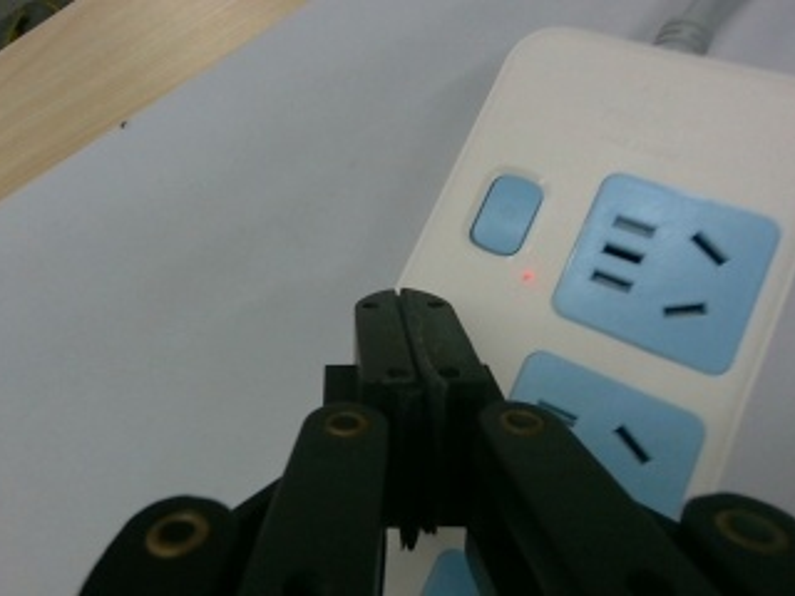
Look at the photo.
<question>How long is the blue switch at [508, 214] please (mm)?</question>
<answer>About 18 mm</answer>
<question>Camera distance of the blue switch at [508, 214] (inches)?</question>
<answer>About 4.7 in</answer>
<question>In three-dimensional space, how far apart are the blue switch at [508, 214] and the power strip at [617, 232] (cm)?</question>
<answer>About 2.2 cm</answer>
